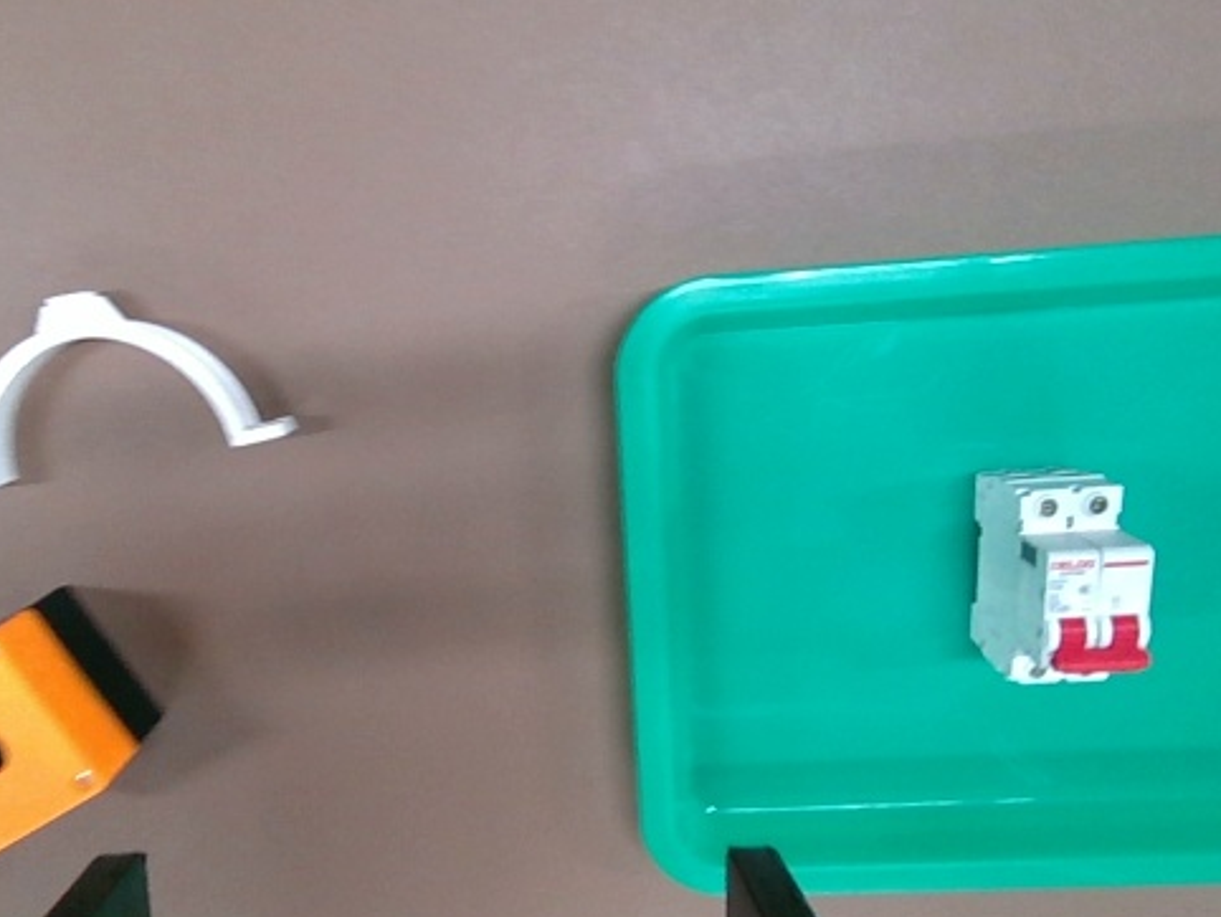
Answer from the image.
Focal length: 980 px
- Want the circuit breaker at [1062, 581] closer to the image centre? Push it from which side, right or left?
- right
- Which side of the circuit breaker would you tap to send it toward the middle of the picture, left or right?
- right
